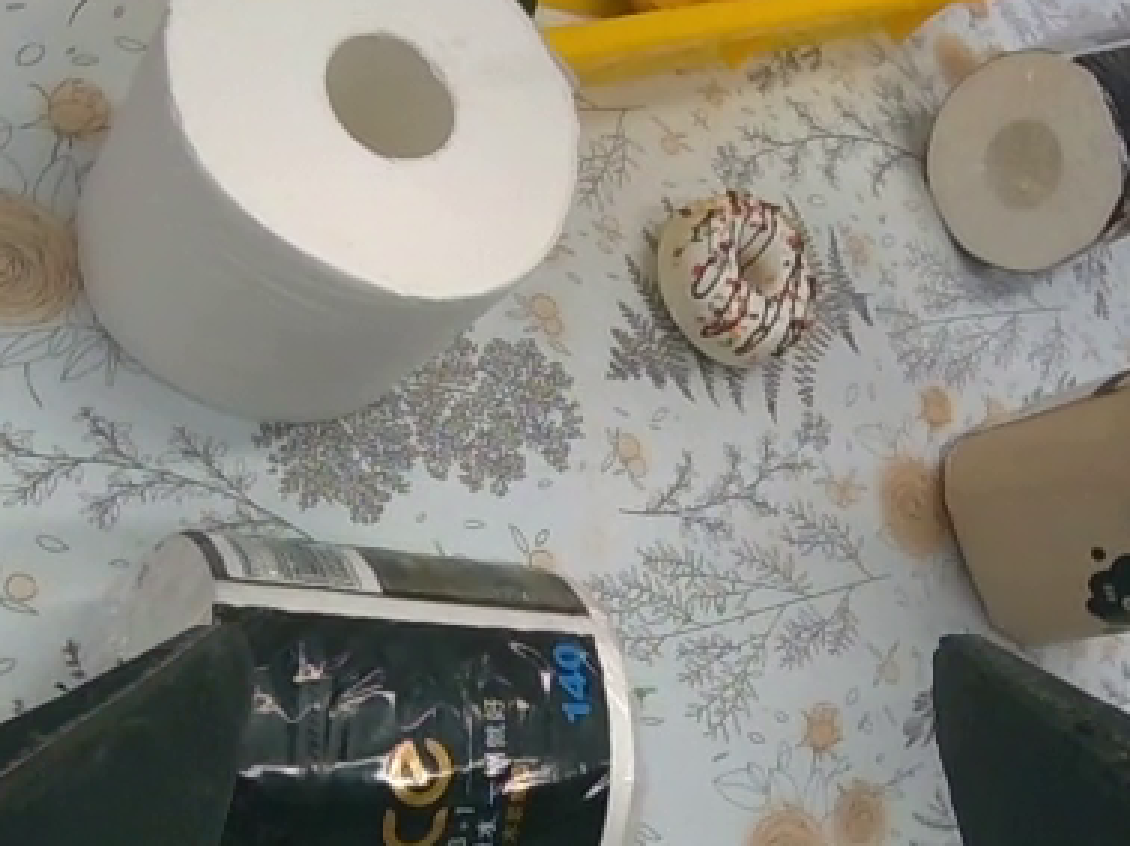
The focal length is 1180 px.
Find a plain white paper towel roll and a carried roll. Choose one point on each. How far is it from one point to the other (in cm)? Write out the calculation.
Plain white paper towel roll: at (333, 174), depth ≈ 27.4 cm
Carried roll: at (437, 736), depth ≈ 25.8 cm
Difference in the image plane ≈ 13.1 cm
Depth difference = 27.4 - 25.8 = 1.6 cm
Straight-line distance = √(difference in the image plane² + depth difference²) = √(13.1² + 1.6²) = 13.2 cm
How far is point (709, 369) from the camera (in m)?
0.47
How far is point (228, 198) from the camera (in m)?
0.26
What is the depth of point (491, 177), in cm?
30.0
